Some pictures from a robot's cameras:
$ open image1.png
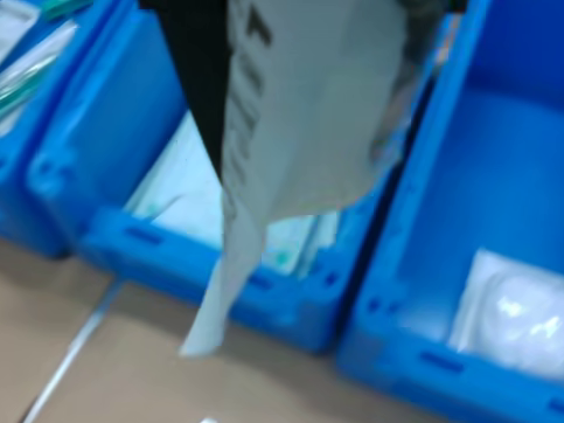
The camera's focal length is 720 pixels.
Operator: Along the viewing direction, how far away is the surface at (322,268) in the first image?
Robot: ~30.1 cm.
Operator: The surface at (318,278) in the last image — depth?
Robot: ~30.0 cm.
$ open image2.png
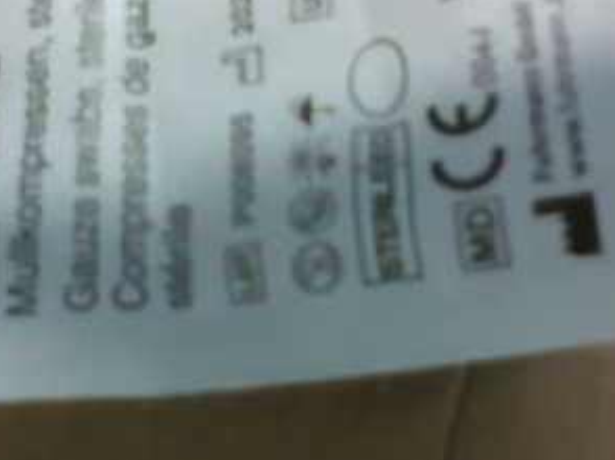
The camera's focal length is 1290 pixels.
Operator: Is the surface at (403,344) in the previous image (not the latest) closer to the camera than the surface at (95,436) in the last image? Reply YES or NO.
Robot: NO.
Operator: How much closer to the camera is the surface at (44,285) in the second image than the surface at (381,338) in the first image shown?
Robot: 20.4 cm.
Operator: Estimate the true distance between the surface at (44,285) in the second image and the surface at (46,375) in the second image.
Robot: ~0.7 cm.
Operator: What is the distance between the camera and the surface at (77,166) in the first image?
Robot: ~32.4 cm.
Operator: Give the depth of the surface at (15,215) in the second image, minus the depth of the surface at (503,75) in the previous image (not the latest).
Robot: -36.2 cm.
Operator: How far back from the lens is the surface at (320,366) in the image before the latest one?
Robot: ~39.2 cm.
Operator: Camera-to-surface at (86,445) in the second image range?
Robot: ~11.3 cm.
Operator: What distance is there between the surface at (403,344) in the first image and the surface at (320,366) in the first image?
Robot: ~7.4 cm.
